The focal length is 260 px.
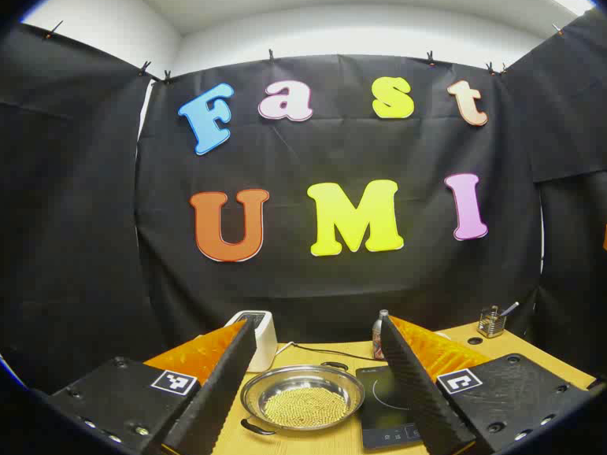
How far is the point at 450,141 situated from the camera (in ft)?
2.915

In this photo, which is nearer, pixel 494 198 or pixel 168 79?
pixel 494 198

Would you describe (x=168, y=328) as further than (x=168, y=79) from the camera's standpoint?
No

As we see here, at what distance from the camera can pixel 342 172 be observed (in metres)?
0.934

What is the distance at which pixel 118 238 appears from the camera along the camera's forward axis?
783mm

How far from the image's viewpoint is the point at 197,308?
904 mm

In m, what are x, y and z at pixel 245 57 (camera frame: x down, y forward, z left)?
(-1.138, 1.157, 0.379)

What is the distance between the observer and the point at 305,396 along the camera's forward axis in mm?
485

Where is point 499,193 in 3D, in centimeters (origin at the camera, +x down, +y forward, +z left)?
(-14.9, 79.8, -80.2)

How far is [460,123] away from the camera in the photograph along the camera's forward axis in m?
0.882

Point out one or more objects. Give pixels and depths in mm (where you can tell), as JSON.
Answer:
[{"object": "pot", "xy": [302, 397], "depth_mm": 482}, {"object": "cooktop", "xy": [390, 409]}]

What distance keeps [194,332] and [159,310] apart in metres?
0.178

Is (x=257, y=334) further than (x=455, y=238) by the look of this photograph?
No

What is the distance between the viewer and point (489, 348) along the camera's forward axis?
1.646 feet

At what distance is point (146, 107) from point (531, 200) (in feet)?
6.206

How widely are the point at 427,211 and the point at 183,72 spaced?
164.8 cm

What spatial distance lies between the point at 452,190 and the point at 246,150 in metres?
0.851

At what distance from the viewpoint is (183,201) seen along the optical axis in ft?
3.088
